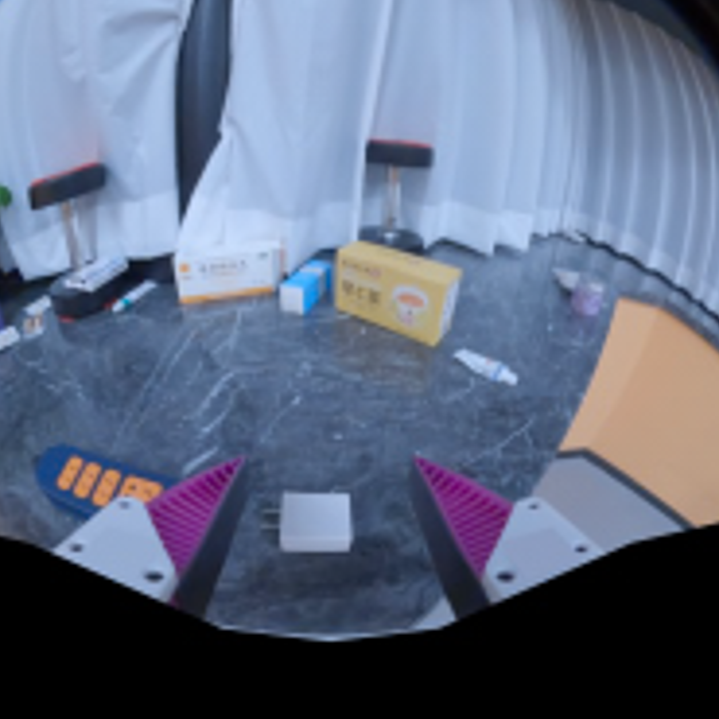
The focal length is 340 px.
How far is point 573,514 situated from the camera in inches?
44.41

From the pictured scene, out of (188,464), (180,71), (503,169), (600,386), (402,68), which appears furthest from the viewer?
(600,386)

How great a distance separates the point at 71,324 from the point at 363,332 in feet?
1.666

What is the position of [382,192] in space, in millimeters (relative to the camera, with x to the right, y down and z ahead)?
(58, -369, 693)

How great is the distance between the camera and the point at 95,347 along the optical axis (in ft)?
1.290

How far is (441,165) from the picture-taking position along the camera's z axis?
0.690 m

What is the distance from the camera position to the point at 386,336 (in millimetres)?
484

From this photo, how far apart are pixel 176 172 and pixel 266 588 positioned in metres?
0.598

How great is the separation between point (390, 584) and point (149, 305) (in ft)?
1.804

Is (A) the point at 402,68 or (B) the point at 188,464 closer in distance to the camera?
(B) the point at 188,464

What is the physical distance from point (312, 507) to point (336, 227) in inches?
23.21

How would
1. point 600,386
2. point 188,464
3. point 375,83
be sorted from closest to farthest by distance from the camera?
point 188,464 < point 375,83 < point 600,386

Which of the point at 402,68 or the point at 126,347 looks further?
the point at 402,68

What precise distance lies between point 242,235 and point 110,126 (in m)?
0.328

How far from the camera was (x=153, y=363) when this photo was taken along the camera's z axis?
0.386m

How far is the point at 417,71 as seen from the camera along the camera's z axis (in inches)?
20.77

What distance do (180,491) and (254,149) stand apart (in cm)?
53.1

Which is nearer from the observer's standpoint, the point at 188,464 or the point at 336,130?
the point at 188,464

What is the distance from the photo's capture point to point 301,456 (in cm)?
30.6

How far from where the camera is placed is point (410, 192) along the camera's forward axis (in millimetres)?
724

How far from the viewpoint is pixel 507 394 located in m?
0.402

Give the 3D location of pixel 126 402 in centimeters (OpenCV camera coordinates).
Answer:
(-26.8, 5.6, 32.6)

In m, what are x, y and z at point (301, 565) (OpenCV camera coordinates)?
(-0.040, 0.157, 0.220)
